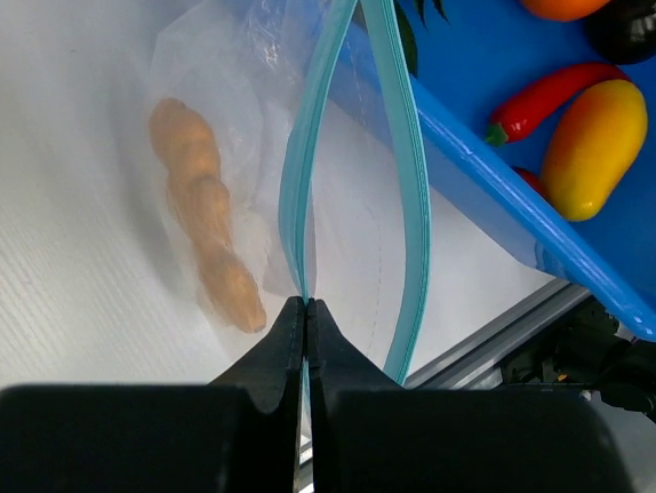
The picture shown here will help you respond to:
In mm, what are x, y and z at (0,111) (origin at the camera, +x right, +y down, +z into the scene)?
(-191, -79, 253)

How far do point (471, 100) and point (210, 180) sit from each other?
20.3 centimetres

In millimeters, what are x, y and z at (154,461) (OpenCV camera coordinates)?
(-12, 14, 29)

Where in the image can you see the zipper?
(290, 179)

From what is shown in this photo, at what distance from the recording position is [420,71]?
1.084 ft

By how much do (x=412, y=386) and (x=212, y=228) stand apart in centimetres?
26.9

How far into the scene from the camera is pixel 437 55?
334 millimetres

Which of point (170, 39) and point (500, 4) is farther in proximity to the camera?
point (500, 4)

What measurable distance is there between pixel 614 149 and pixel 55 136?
37.6cm

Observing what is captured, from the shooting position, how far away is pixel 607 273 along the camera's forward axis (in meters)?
0.242

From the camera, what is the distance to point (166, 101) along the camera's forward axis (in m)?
0.287

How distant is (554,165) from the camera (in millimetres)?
335

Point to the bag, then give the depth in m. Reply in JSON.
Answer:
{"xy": [233, 100], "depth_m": 0.298}

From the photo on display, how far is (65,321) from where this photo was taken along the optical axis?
0.951 feet

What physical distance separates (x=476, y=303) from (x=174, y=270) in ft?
1.011

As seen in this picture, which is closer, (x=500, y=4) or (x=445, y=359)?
(x=500, y=4)

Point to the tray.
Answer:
(486,201)

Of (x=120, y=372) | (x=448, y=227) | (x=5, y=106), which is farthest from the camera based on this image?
(x=448, y=227)

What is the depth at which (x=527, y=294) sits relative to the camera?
1.656 feet

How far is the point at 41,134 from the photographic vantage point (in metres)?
0.264
